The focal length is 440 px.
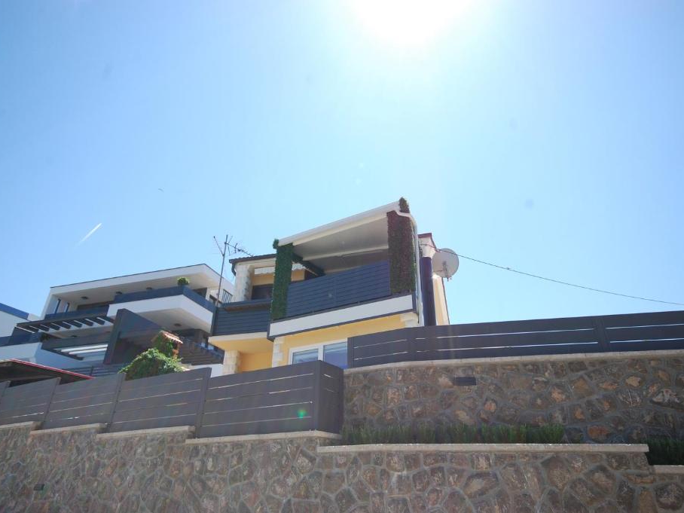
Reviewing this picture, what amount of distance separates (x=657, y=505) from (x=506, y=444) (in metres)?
1.78

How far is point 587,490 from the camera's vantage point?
5.69 m

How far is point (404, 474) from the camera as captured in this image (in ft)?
21.1

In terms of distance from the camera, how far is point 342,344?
46.0 feet

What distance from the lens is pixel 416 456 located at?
6483 millimetres

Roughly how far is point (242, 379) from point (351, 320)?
5.60 m

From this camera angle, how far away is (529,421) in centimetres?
732

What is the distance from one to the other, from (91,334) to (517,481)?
36.0m

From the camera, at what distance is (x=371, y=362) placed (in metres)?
8.96

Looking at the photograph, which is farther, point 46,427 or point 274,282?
point 274,282

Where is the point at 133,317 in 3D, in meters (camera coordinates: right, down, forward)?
(-12.83, 3.77, 26.91)

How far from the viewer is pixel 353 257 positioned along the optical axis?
1736 centimetres

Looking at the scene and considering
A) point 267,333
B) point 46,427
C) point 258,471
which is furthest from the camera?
point 267,333

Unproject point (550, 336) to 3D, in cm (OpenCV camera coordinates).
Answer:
(371, 143, 783)

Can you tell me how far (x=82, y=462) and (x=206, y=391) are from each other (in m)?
4.20

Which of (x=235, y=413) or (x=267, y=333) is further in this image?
(x=267, y=333)

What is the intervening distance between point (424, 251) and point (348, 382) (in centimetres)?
884

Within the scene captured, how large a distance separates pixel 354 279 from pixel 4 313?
44.2 m

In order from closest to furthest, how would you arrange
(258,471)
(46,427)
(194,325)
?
(258,471) → (46,427) → (194,325)

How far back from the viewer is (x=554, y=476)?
230 inches

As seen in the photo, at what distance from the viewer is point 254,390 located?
331 inches

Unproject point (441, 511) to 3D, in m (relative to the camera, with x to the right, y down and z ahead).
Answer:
(1.38, 3.52, 6.06)
